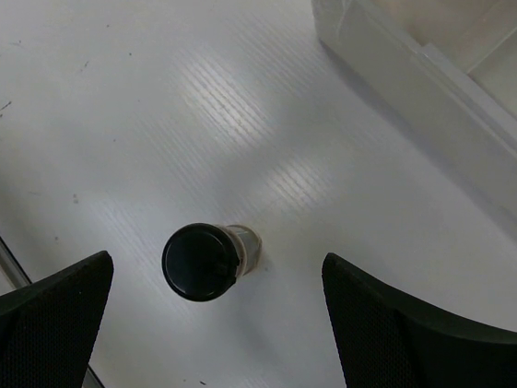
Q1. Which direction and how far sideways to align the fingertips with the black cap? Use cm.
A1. Left by 1.0 centimeters.

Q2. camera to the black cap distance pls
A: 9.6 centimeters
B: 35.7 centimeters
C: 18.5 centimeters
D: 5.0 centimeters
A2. C

